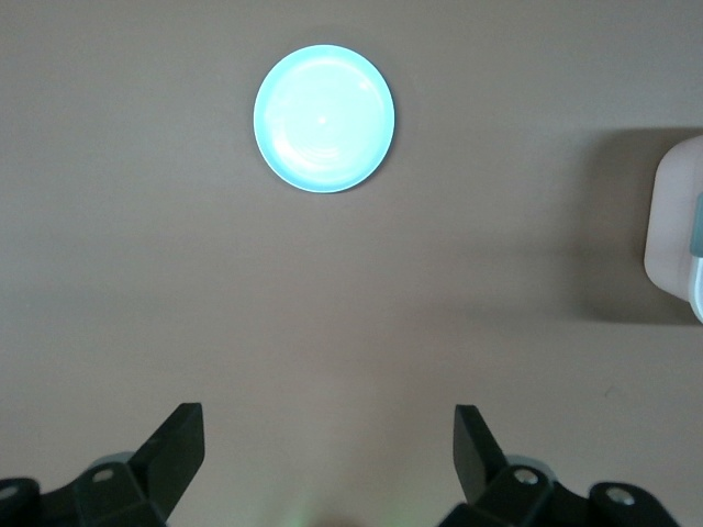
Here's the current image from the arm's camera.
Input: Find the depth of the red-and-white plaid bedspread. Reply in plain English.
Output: There isn't a red-and-white plaid bedspread in this view.
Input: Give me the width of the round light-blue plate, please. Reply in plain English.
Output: I'd say 7.4 inches.
